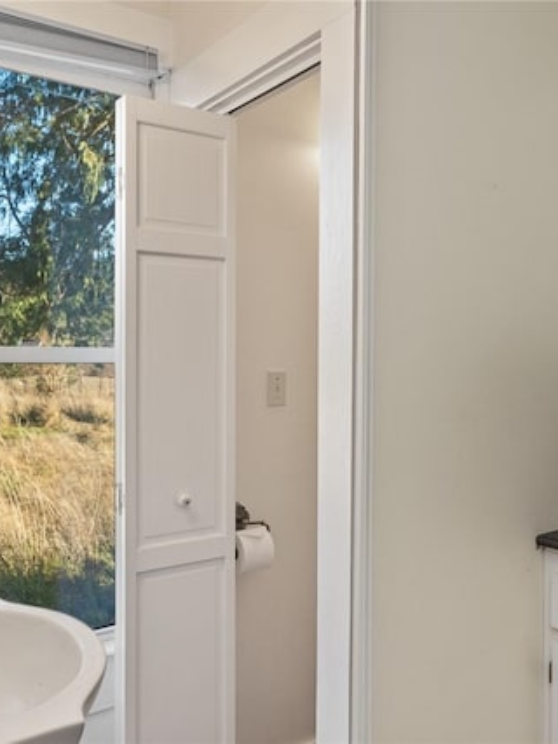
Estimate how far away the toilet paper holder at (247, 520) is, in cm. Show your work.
Endpoints: (235, 527), (270, 527)
Physical size ≈ 11.4 cm
Apparent size = 270 - 235 = 35 px
Focal length ≈ 700 px
Depth = focal length · physical size / apparent size = 700 · 11.4 / 35 = 228.0 cm
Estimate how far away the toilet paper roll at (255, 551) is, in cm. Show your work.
Endpoints: (255, 523), (255, 570)
Physical size ≈ 13.9 cm
Apparent size = 570 - 523 = 47 px
Depth = focal length · physical size / apparent size = 700 · 13.9 / 47 = 207.0 cm
